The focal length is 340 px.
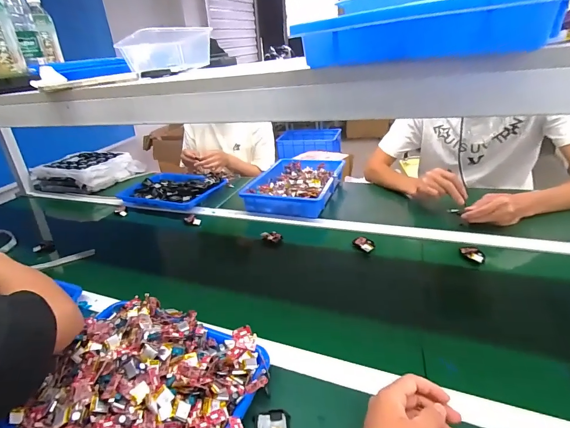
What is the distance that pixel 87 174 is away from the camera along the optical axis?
1134 millimetres

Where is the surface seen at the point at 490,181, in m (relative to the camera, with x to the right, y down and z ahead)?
(0.594, -0.101, 1.070)

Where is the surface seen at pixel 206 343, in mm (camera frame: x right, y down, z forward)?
(-124, 198, 517)

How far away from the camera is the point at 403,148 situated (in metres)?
1.106

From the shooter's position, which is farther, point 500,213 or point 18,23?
point 500,213

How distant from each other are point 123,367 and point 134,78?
42.3 centimetres

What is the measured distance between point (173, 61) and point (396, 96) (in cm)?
47.6

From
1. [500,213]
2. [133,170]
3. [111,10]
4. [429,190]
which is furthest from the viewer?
[111,10]

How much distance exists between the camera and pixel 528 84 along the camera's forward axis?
31.3 centimetres

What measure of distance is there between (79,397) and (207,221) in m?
0.591

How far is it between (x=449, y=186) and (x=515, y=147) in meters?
0.301

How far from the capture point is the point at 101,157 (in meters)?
1.270

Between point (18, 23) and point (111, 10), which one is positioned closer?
point (18, 23)

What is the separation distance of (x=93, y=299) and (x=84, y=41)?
1.782m

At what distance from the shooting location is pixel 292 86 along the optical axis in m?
0.372

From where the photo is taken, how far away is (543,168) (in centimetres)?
111.2

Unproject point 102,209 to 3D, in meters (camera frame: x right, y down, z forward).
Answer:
(-0.667, -0.019, 1.156)

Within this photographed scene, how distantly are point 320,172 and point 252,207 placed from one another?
322mm

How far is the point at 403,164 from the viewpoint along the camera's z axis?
243.6cm

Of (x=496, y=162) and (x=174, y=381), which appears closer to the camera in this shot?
(x=174, y=381)

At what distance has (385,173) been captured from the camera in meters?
1.038

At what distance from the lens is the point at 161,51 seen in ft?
1.987

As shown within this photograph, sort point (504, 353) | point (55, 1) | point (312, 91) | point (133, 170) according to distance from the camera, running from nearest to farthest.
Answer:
point (312, 91) < point (504, 353) < point (133, 170) < point (55, 1)
